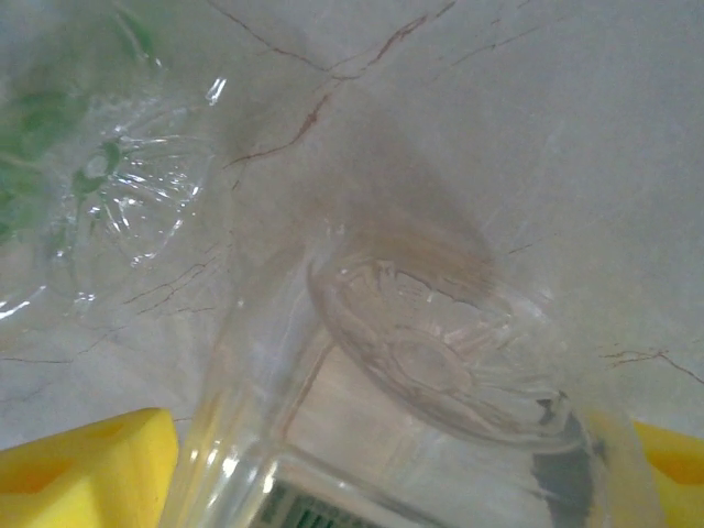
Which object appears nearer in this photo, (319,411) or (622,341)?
(622,341)

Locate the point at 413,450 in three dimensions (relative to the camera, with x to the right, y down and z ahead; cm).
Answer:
(1.8, 5.0, 11.6)

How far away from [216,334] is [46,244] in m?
0.05

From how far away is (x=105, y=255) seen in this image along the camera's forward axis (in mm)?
115

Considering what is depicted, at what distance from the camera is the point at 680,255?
3.22 inches

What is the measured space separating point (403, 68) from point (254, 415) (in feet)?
0.32

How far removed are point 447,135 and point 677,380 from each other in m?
0.07

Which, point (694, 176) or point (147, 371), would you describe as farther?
point (147, 371)

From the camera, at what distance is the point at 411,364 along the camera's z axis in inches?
4.16

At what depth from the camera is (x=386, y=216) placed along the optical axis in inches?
3.65

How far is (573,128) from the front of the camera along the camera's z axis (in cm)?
7.8

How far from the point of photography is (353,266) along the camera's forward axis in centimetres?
9.9

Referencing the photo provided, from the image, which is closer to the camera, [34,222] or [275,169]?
[275,169]

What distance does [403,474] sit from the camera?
120 mm

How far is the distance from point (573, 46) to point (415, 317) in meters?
0.06

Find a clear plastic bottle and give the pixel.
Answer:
(440, 374)

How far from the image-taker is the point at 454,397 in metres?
0.11

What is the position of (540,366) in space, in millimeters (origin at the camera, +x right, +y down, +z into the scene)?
(44, 23, 98)
